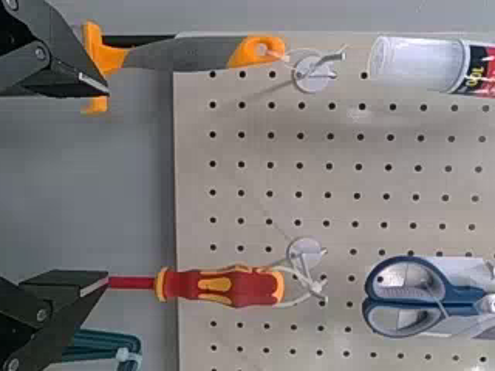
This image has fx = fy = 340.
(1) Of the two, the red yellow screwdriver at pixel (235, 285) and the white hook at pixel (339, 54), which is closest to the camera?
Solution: The red yellow screwdriver
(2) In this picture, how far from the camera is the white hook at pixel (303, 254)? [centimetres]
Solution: 34.5 cm
